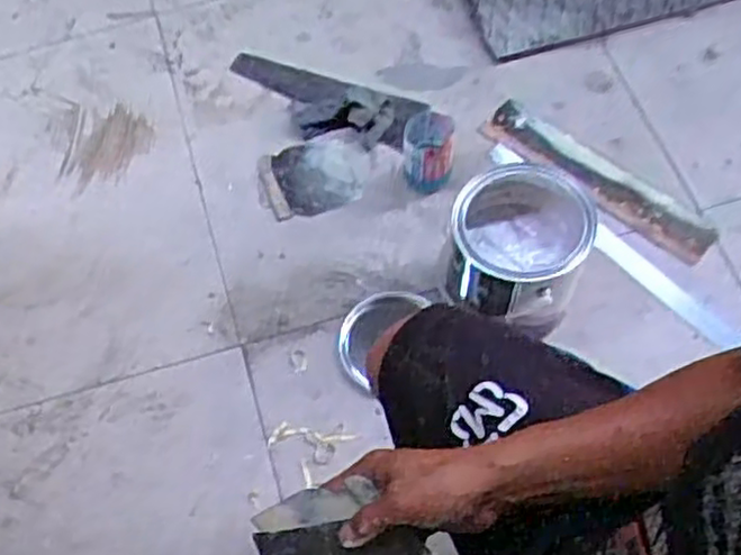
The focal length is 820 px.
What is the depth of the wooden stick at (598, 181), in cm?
104.7
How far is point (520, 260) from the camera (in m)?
0.867
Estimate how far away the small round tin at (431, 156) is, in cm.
105.1
